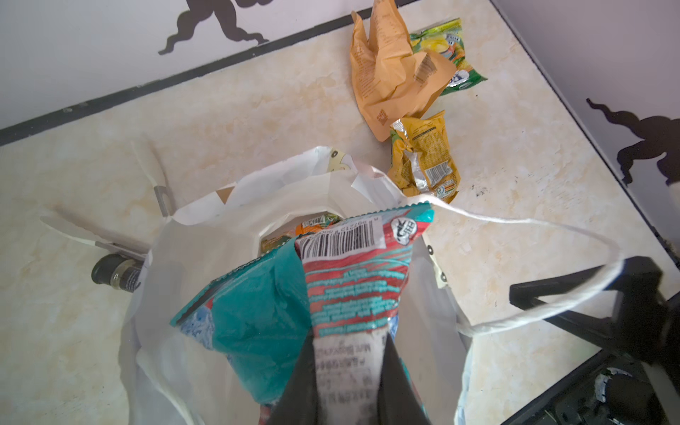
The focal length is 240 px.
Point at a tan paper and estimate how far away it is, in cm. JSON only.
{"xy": [400, 80], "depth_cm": 40.8}
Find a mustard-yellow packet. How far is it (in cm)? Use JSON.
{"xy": [423, 171], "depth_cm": 38.9}
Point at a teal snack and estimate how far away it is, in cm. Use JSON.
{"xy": [260, 287], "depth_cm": 10.2}
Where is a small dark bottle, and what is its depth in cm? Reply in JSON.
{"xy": [117, 270], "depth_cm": 33.1}
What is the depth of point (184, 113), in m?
0.43
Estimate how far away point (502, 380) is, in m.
0.36
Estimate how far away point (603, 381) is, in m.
0.35
